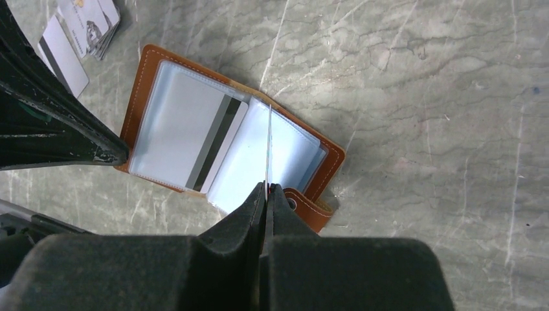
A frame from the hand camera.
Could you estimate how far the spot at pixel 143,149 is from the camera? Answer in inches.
Around 8.2 in

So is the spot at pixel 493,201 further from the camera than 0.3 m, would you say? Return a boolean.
False

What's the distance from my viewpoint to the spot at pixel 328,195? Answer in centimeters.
Around 19.9 cm

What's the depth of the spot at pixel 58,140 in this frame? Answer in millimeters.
Around 178 mm

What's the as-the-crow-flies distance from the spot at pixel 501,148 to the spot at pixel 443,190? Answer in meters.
Around 0.037 m

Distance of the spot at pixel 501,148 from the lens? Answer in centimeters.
Around 14.9 cm

